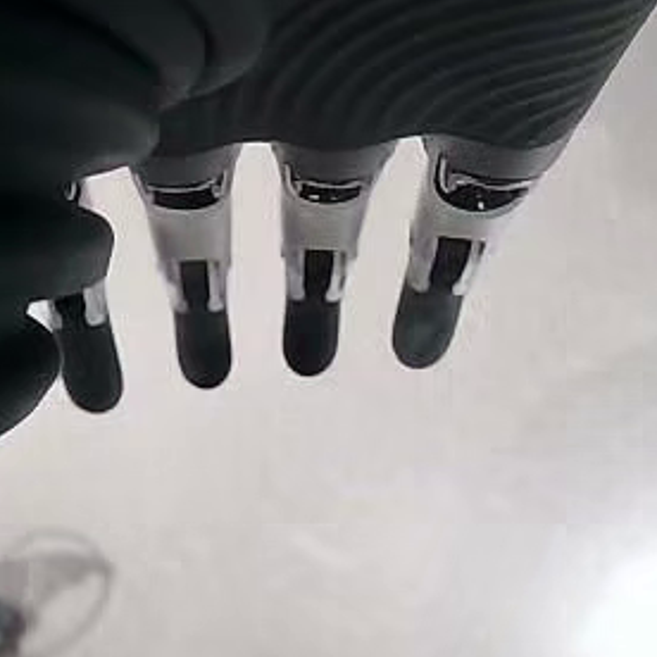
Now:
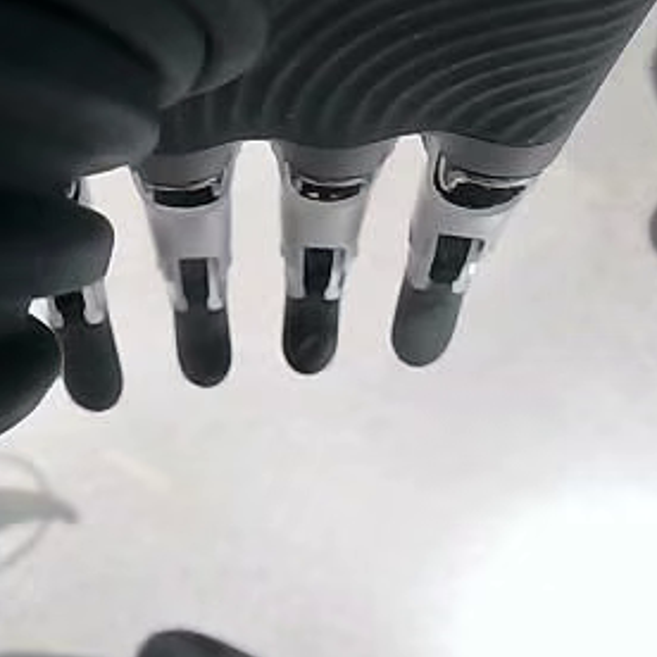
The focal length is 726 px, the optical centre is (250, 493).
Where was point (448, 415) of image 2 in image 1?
[595, 458]
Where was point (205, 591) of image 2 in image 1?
[373, 654]
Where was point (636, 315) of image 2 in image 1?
out of view
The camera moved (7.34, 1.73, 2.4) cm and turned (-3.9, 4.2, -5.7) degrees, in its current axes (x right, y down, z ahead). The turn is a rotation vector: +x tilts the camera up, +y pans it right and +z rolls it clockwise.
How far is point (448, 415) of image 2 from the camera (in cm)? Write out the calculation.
Same point in image 1: (595, 458)
Lens distortion: small
With the camera's turn undone = (595, 458) rotated by (3.9, -4.2, 5.7) degrees = (537, 441)
Parallax in x = 537 − 448 = 89 px
Pixels from centre = 537 − 250 = 287 px
Depth = (focal length × move right − pixels from centre × move ahead) ÷ parallax = (726 × 7.34 − 287 × 2.4) ÷ 89 = (5328.84 − 688.8) ÷ 89 = 4640.04 ÷ 89 = 52.1 cm
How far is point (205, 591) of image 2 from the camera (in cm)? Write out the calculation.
Same point in image 1: (373, 654)
Lens distortion: small
With the camera's turn undone = (373, 654) rotated by (3.9, -4.2, 5.7) degrees = (304, 610)
Parallax in x = 304 − 205 = 99 px
Pixels from centre = 304 − 250 = 54 px
Depth = (focal length × move right − pixels from centre × move ahead) ÷ parallax = (726 × 7.34 − 54 × 2.4) ÷ 99 = (5328.84 − 129.6) ÷ 99 = 5199.24 ÷ 99 = 52.5 cm
